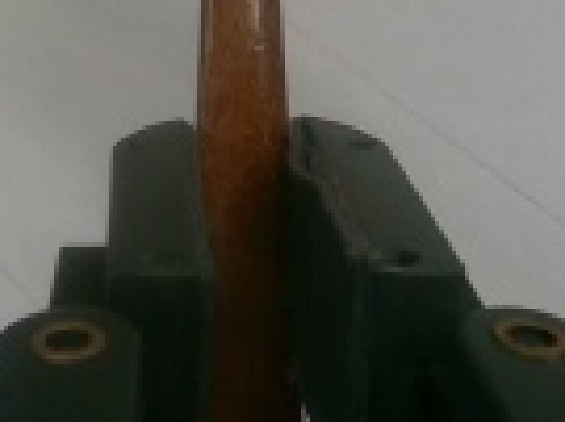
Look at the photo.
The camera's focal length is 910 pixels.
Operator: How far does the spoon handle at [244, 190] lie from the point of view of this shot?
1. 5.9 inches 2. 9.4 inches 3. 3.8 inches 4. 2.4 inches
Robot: 3
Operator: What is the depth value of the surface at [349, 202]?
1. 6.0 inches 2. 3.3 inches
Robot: 2
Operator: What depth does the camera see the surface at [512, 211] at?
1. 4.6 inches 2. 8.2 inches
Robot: 2
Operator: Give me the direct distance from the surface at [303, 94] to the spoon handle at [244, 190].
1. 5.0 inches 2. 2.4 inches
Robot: 1
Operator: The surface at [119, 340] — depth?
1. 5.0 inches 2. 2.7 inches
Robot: 2
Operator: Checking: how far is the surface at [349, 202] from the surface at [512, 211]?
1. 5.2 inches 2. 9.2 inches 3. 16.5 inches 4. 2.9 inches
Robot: 1
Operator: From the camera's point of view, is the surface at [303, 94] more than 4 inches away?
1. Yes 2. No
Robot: 1
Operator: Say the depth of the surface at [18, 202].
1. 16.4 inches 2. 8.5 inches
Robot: 2
